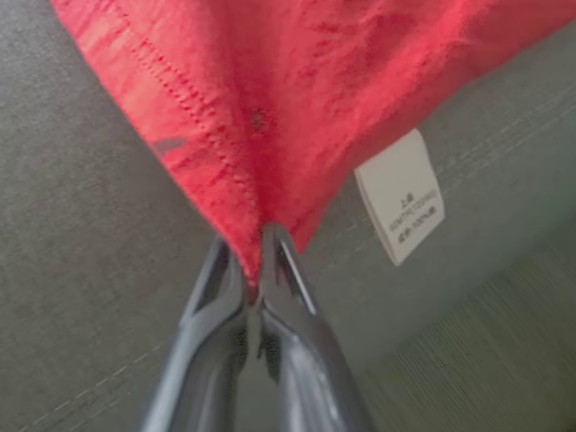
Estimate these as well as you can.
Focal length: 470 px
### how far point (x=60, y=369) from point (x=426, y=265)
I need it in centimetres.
12.6 centimeters.

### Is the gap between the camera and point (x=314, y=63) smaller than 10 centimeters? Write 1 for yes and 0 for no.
0

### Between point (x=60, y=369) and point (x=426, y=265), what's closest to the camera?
Point (x=60, y=369).

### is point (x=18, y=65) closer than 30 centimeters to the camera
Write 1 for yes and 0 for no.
1

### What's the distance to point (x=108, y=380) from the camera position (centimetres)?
14.1 centimeters.

